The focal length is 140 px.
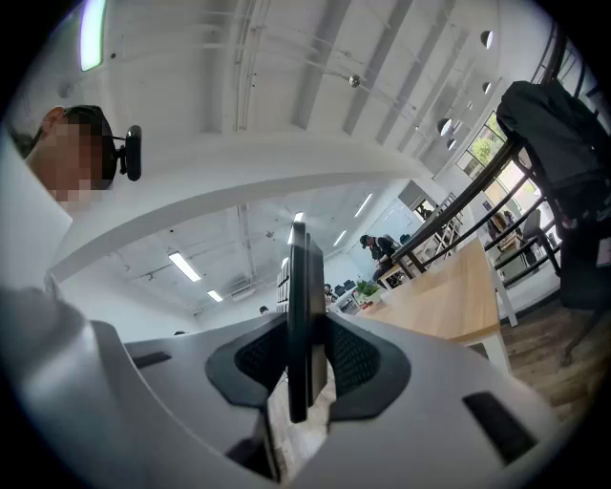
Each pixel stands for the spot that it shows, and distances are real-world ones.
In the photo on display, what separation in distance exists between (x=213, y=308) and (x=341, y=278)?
6403 mm

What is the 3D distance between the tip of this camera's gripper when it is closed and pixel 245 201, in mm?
1357

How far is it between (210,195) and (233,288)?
17.999 ft

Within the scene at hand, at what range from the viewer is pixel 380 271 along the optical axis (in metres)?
2.56

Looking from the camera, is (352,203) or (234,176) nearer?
(234,176)

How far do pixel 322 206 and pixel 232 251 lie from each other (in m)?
3.40

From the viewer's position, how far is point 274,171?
4.345ft

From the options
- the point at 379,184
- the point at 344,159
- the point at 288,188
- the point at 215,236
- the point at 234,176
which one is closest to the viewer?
the point at 234,176

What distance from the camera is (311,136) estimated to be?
91.66 inches

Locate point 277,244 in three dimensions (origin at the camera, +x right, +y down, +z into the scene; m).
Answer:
(-1.180, 0.058, 5.413)

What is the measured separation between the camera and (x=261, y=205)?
3490 millimetres

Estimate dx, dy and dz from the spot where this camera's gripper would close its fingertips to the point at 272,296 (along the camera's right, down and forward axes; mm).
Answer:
(-1645, 2445, 6222)

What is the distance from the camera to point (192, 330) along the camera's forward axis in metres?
3.87

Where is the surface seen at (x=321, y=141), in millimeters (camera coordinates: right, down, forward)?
(229, -1793, 2260)

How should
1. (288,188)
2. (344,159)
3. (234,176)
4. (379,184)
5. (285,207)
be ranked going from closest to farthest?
(234,176) < (288,188) < (344,159) < (285,207) < (379,184)

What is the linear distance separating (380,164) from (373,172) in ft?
2.08

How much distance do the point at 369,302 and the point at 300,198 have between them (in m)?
3.55

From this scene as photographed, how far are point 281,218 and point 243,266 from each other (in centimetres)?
228.4

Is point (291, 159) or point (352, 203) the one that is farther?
point (352, 203)

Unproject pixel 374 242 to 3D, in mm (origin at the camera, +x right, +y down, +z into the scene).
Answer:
(1277, -8, 2634)

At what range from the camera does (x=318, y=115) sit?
7.747 ft

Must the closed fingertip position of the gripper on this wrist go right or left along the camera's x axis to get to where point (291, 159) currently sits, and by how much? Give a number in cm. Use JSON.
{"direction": "left", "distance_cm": 19.0}

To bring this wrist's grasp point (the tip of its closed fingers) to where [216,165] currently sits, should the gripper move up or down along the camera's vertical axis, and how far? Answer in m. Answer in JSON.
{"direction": "up", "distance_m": 0.799}

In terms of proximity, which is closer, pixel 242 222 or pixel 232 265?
pixel 242 222

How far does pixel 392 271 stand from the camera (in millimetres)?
2202

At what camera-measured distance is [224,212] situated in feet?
9.20

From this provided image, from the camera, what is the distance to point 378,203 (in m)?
6.05
